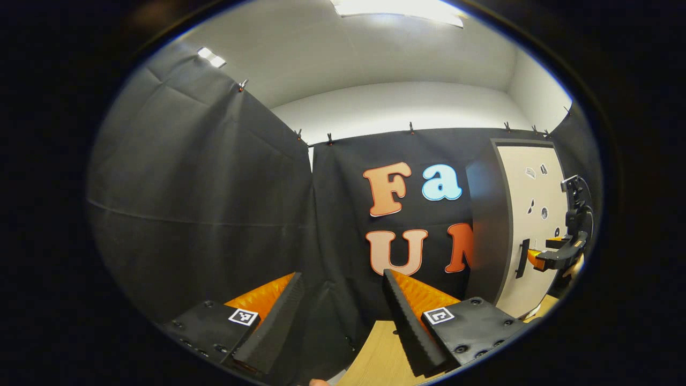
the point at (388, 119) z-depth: 6 ft
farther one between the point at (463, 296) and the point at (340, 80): the point at (340, 80)
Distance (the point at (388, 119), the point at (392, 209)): 4 ft
